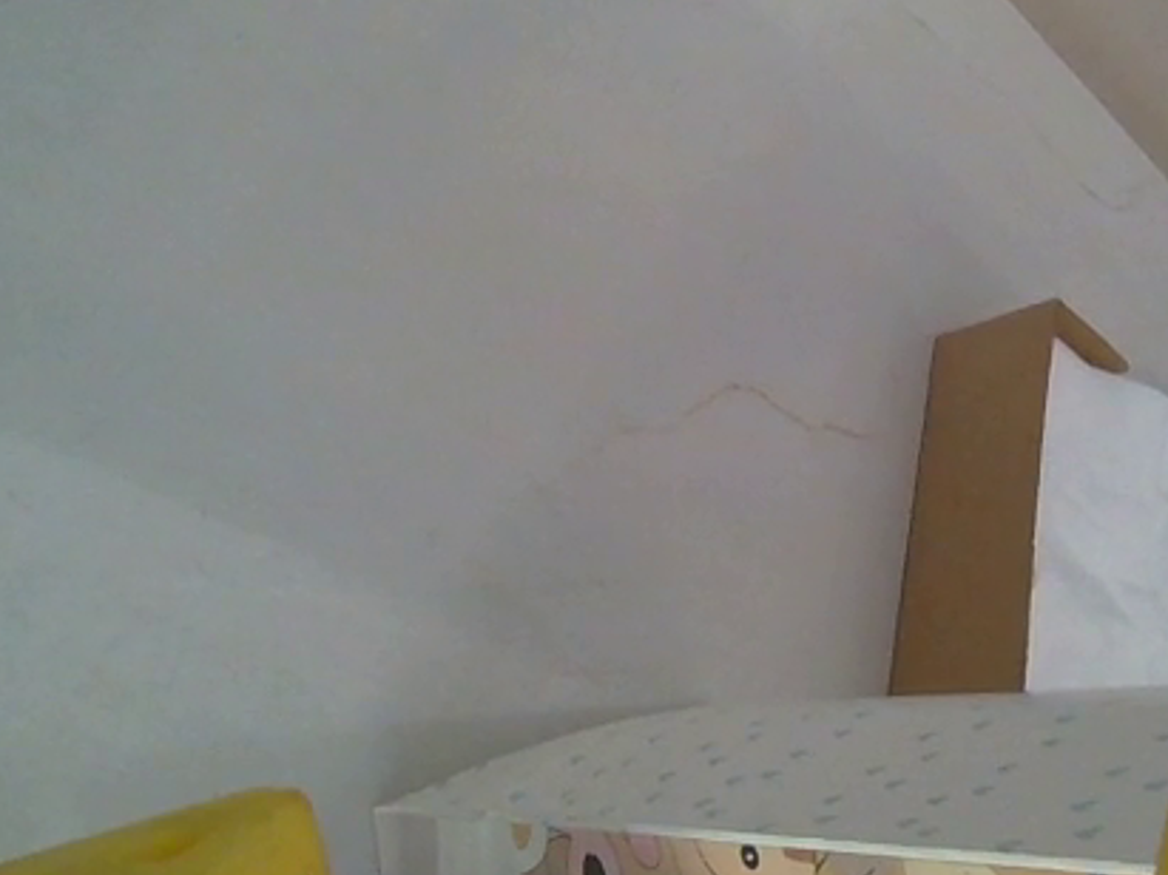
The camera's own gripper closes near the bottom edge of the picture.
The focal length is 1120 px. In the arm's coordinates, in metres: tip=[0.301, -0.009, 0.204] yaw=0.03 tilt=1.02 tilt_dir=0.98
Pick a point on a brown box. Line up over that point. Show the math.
Brown box: at (964, 598)
Going straight down, the gripper lands at: (99, 821)
Gap right in the image ~ 0.255 m
Gap up in the image ~ 0.069 m
Image right, in the arm's axes = (cos(yaw), sin(yaw)) = (cos(0.03), sin(0.03)) = (1.000, 0.030)
Image up, in the arm's axes = (-sin(yaw), cos(yaw)) = (-0.030, 1.000)
Move = gap right * image right + gap up * image up = 0.255 * (1.000, 0.030) + 0.069 * (-0.030, 1.000) = (0.253, 0.077) m
Target = tip + move = (0.301, -0.009) + (0.253, 0.077) = (0.554, 0.068) m
Length of the move = sqrt(0.253**2 + 0.077**2) = 0.264 m
Already lined up (within 0.02 m)? 0.264 >= 0.02, so no
